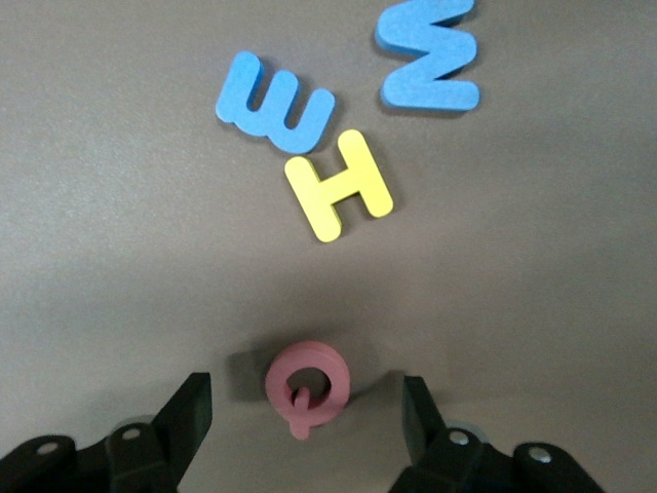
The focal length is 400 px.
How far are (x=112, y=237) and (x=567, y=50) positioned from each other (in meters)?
0.175

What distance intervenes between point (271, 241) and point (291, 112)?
47mm

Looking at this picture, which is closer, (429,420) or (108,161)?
(429,420)

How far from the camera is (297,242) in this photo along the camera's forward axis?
14.9 centimetres

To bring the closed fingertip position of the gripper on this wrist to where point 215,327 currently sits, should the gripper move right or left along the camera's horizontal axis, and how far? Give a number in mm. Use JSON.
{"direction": "left", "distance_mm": 35}

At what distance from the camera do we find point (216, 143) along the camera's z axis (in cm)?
14.2

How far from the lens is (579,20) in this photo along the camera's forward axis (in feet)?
0.433

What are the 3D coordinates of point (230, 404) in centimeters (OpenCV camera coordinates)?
(-4.1, 6.3, 16.2)

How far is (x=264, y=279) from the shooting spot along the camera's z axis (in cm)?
15.2

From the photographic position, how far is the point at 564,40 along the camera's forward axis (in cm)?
13.3

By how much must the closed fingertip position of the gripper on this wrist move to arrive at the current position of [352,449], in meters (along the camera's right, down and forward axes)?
(0.019, 0.021, 0.001)

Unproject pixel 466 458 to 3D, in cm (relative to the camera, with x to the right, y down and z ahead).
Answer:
(3.4, 5.3, 10.1)

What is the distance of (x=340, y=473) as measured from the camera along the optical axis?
168 millimetres

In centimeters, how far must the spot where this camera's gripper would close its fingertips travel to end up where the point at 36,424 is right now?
11.4

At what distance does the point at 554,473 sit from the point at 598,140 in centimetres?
11.1

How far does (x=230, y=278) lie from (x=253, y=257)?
0.041ft

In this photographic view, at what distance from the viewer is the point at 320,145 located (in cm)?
14.2

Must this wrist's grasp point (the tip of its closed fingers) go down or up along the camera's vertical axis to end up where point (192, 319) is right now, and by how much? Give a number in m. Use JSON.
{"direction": "up", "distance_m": 0.035}

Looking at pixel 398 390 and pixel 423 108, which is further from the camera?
pixel 398 390

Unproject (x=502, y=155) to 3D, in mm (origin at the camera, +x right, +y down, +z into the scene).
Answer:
(61, -34, 141)

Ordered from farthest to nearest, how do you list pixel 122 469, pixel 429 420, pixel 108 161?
pixel 108 161
pixel 429 420
pixel 122 469

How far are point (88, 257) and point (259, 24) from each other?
0.106m

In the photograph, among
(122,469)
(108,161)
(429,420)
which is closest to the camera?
(122,469)

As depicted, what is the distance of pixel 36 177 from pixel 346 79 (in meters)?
0.119

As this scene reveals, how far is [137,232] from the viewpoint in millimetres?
149

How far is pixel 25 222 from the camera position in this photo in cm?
14.9
